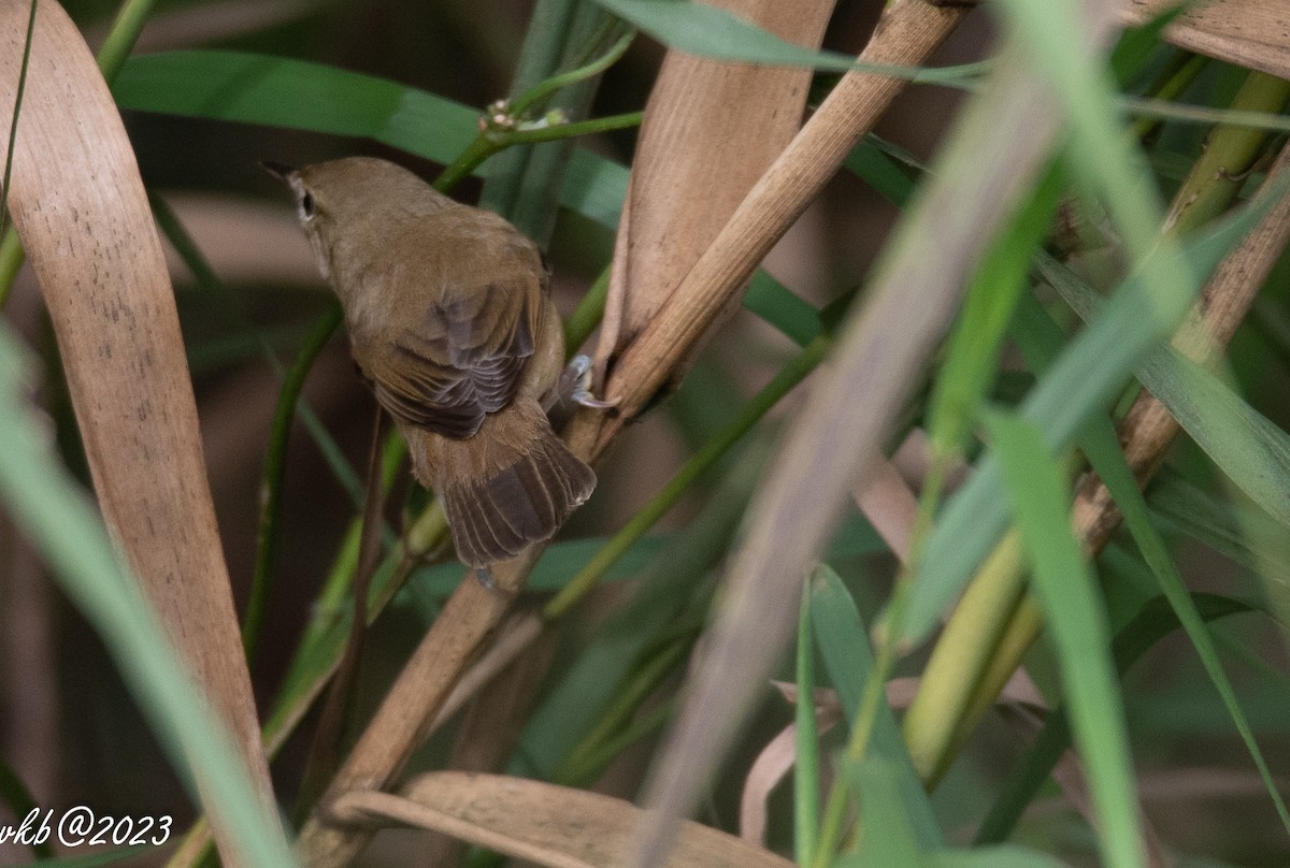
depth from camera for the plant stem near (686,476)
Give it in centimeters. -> 46.2 centimeters
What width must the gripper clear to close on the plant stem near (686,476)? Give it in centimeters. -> 0.4 centimeters
